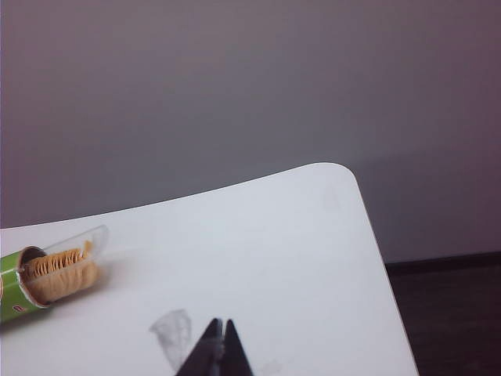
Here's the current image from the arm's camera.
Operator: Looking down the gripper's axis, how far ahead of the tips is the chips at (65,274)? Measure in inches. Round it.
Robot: 8 inches.
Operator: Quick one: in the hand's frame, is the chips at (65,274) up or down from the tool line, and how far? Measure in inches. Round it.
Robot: Down: 7 inches.
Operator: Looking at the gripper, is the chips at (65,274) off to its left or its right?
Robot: Left.
